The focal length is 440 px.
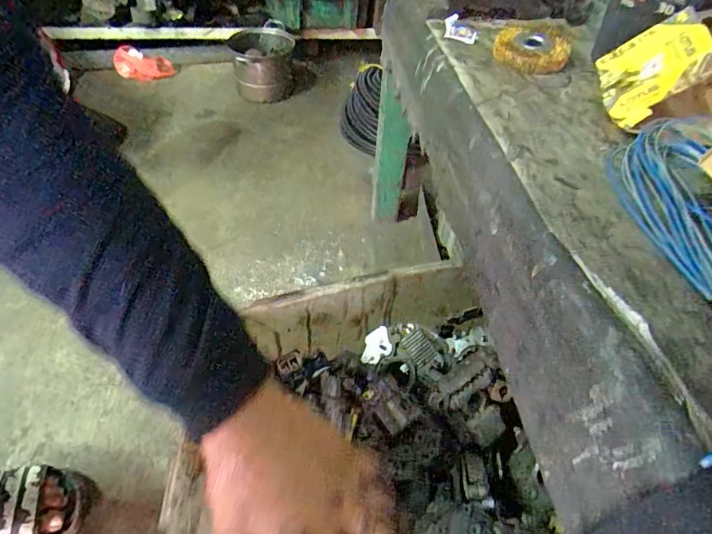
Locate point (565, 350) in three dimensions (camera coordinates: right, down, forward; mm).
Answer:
(165, 66, 349)

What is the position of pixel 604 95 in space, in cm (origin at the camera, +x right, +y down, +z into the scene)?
(29.1, -20.1, 52.0)

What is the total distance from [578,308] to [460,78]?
1.168 ft

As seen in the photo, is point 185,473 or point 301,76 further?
point 301,76

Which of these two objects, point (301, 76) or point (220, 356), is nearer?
point (220, 356)

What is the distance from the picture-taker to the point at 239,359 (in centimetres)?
29.5

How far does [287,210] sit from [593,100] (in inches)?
35.01

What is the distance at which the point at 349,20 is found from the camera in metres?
1.645

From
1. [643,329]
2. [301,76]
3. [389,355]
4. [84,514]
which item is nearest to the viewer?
[643,329]

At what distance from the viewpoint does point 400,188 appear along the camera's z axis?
3.665 ft

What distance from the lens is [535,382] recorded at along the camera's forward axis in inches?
14.76

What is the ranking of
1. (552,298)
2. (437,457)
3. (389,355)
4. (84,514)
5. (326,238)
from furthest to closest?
(326,238) > (84,514) > (389,355) > (437,457) > (552,298)

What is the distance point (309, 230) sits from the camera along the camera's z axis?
1185 mm

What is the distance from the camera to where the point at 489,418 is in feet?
1.546

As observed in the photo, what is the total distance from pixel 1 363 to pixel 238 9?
1671 mm

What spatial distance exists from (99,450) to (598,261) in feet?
2.748

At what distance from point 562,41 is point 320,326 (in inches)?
19.73

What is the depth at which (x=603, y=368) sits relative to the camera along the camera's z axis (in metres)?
0.315

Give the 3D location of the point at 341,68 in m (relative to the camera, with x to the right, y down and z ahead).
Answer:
(-0.048, -0.657, 1.467)

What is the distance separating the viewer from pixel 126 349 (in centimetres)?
28.2

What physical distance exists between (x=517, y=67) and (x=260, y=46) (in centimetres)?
127.8

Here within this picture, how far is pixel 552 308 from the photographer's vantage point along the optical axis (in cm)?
36.3

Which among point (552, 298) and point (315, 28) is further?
point (315, 28)
